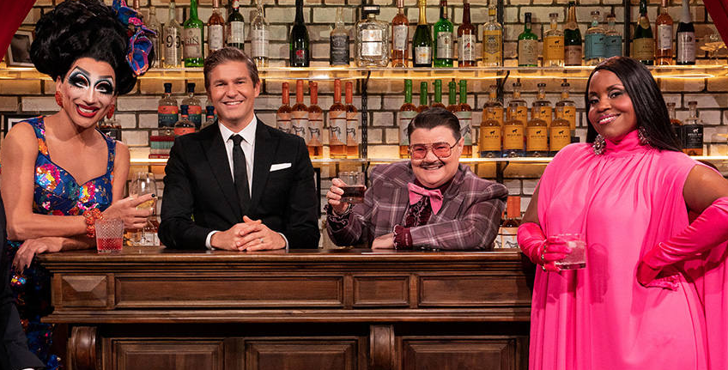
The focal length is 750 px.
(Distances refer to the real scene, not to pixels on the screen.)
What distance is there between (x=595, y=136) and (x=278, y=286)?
1.04m

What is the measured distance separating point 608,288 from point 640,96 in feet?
1.72

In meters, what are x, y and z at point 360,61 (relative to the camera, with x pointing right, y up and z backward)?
(-0.02, 0.66, -4.01)

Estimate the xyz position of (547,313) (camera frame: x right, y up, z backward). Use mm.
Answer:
(503, -354, -2109)

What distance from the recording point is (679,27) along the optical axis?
4258mm

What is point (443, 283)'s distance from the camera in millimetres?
2184

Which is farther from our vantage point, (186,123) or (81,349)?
(186,123)

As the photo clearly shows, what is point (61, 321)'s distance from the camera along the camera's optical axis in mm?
2077

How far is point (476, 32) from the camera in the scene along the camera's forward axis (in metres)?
4.31

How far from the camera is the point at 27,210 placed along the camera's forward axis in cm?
226

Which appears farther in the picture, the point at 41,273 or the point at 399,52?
the point at 399,52

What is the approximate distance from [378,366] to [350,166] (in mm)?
2098

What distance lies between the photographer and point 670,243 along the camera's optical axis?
195cm

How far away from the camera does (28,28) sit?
4.11 m

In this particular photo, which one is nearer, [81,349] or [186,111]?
[81,349]

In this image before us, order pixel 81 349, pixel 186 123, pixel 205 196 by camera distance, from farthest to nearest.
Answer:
pixel 186 123 → pixel 205 196 → pixel 81 349

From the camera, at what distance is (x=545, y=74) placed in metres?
4.19

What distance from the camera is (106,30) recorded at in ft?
7.91

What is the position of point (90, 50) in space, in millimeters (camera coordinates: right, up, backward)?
(-883, 435, -2366)

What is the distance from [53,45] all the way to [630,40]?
3269mm

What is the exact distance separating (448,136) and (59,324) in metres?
1.42

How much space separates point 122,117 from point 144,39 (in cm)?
181

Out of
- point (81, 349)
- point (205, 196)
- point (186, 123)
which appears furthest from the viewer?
point (186, 123)
